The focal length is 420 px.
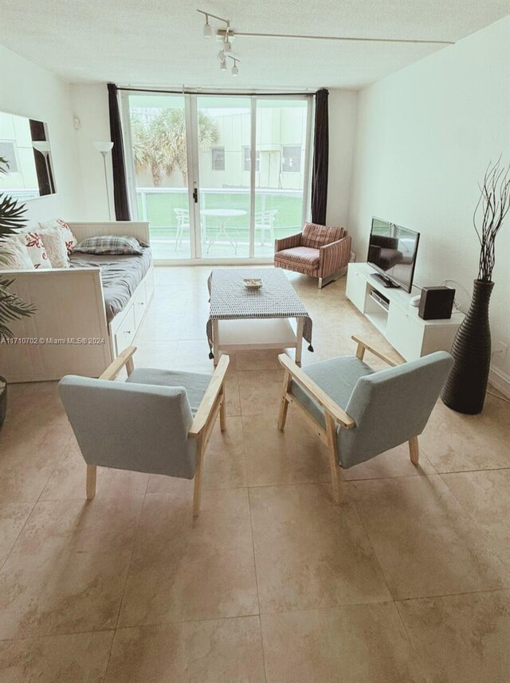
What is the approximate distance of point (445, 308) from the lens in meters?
3.11

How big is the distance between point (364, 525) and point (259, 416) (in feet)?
3.18

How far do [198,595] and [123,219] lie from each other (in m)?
5.23

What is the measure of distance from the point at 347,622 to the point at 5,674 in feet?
3.70

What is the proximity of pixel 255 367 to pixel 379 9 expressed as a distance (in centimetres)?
250

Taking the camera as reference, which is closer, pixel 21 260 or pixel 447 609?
pixel 447 609

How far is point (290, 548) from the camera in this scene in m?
1.75

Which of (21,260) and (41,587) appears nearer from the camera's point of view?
(41,587)

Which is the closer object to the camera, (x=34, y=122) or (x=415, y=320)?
(x=415, y=320)

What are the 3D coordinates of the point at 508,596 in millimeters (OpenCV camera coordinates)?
(951, 960, 1561)

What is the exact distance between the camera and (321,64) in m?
4.08

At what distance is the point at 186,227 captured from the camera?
6180mm

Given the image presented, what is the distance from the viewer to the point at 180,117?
5.61 metres

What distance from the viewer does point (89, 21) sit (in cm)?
284

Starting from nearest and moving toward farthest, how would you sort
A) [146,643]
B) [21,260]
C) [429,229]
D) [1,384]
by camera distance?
1. [146,643]
2. [1,384]
3. [21,260]
4. [429,229]

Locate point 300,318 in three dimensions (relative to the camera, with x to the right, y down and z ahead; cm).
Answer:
(35, -18, 321)

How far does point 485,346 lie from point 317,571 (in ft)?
5.57

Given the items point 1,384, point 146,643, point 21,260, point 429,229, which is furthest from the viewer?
point 429,229

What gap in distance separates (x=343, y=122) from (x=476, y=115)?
3106 mm

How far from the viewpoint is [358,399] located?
1683 mm

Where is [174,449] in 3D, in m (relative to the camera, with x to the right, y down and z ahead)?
(-0.33, 0.44, 1.69)

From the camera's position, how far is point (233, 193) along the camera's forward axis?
241 inches

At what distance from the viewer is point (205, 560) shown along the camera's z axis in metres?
1.70
